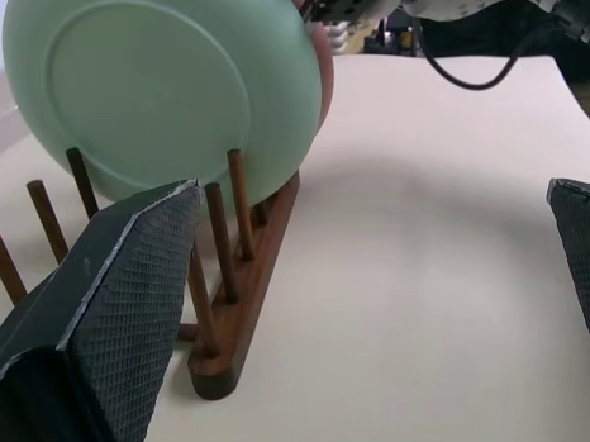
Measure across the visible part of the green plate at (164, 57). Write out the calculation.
Real size ≈ 17.8 cm
Opposite edges: (4, 54), (315, 60)
Size in the image = √((315 - 4)² + (60 - 54)²) = 311 px
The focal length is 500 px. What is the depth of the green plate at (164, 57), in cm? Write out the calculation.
Depth = focal length × real size / size in the image = 500 × 17.8 / 311 = 28.6 cm
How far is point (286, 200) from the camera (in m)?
0.377
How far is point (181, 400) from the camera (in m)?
0.244
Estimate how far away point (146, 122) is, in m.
0.286
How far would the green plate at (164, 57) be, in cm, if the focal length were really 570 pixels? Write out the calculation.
Depth = focal length × real size / size in the image = 570 × 17.8 / 311 = 32.6 cm
